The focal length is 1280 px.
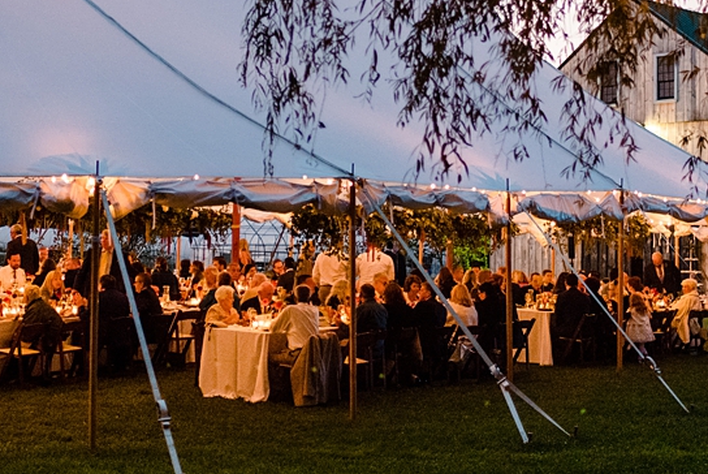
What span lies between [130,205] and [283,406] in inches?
98.5

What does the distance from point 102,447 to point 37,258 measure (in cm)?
868

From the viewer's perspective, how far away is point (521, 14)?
501 centimetres

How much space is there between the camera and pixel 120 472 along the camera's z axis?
8148mm

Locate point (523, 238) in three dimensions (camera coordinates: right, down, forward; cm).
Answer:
(374, 4, 2820)

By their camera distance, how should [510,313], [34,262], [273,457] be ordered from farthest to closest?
[34,262] → [510,313] → [273,457]

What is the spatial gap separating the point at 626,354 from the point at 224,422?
299 inches

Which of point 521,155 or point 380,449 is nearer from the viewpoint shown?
point 521,155

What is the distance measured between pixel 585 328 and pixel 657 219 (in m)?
2.08

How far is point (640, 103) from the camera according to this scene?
2892 centimetres

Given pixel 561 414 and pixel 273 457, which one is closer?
pixel 273 457

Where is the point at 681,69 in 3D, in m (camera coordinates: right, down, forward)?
(6.93, -3.54, 26.88)

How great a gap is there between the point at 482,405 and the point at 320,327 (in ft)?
5.63

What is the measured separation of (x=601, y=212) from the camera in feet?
42.9

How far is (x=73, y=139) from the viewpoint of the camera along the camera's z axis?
10182 mm

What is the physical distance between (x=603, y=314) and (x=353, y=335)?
6.58 metres

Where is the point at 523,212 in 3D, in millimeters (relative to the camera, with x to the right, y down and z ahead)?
(1699, -243, 12813)

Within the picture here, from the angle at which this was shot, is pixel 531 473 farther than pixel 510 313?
No

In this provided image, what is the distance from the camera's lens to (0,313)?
13315 mm

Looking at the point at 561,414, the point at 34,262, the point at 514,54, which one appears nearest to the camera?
the point at 514,54

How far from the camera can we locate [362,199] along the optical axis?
35.5 feet

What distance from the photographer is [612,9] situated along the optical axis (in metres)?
4.92

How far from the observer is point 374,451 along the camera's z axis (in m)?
9.07
